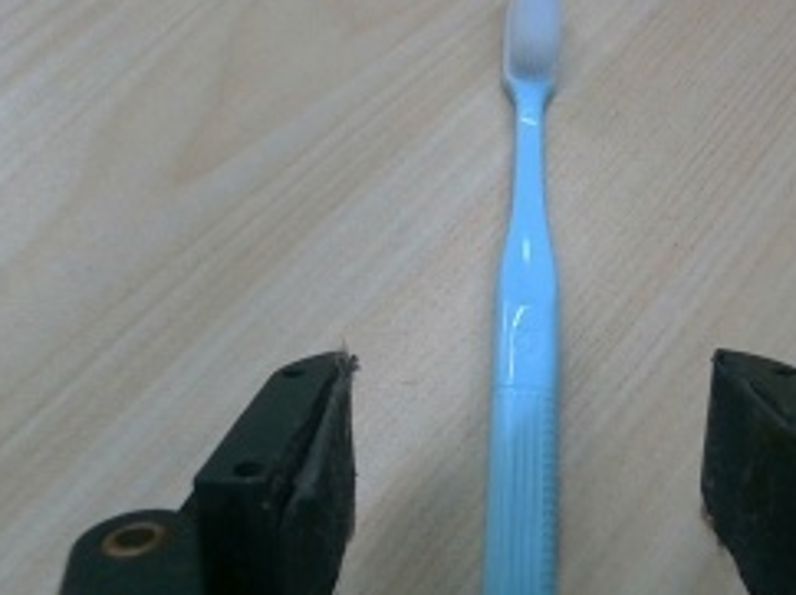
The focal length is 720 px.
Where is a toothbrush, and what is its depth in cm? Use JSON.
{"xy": [527, 386], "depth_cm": 14.0}
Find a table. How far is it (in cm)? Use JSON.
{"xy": [24, 205], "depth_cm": 15.6}
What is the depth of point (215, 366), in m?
0.14
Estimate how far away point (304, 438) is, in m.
0.08
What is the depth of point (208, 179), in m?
0.16
